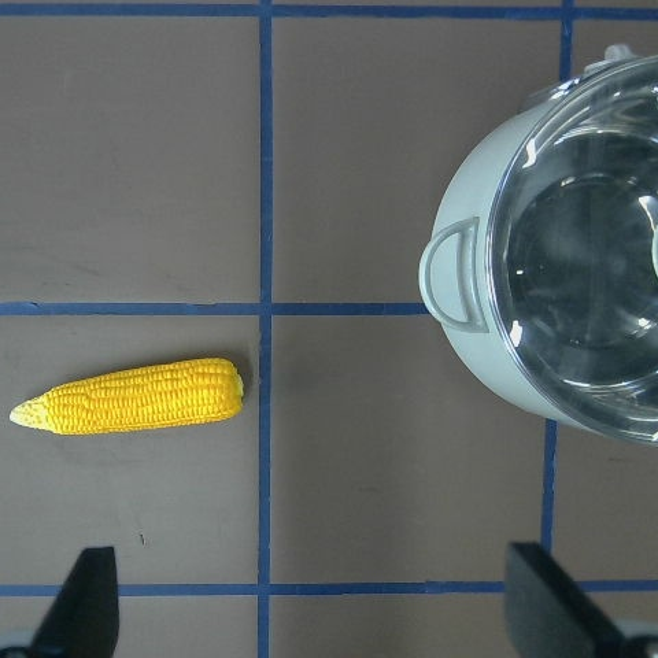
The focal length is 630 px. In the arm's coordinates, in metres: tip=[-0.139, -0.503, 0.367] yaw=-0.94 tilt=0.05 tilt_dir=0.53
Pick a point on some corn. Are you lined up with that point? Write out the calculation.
Corn: at (192, 391)
Spot straight below the gripper: (269, 375)
Offset right in the picture ≈ -0.059 m
Offset up in the picture ≈ -0.006 m
Picture right, in the arm's axes = (cos(yaw), sin(yaw)) = (cos(-0.94), sin(-0.94)) = (0.590, -0.808)
Picture up, in the arm's axes = (-sin(yaw), cos(yaw)) = (0.808, 0.590)
Move = offset right × picture right + offset up × picture up = -0.059 × (0.590, -0.808) + (-0.006) × (0.808, 0.590) = (-0.040, 0.044) m
Goal = tip + move = (-0.139, -0.503) + (-0.040, 0.044) = (-0.179, -0.459) m
Length of the move = √((-0.040)² + 0.044²) = 0.059 m
Lined up (within 0.02 m)? 0.059 ≥ 0.02, so no
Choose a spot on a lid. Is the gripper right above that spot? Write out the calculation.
Lid: at (588, 239)
Spot straight below the gripper: (269, 375)
Offset right in the picture ≈ 0.240 m
Offset up in the picture ≈ 0.106 m
Picture right, in the arm's axes = (cos(yaw), sin(yaw)) = (cos(-0.94), sin(-0.94)) = (0.590, -0.808)
Picture up, in the arm's axes = (-sin(yaw), cos(yaw)) = (0.808, 0.590)
Move = offset right × picture right + offset up × picture up = 0.240 × (0.590, -0.808) + 0.106 × (0.808, 0.590) = (0.227, -0.131) m
Goal = tip + move = (-0.139, -0.503) + (0.227, -0.131) = (0.088, -0.634) m
Length of the move = √(0.227² + (-0.131)²) = 0.262 m
Lined up (within 0.02 m)? 0.262 ≥ 0.02, so no
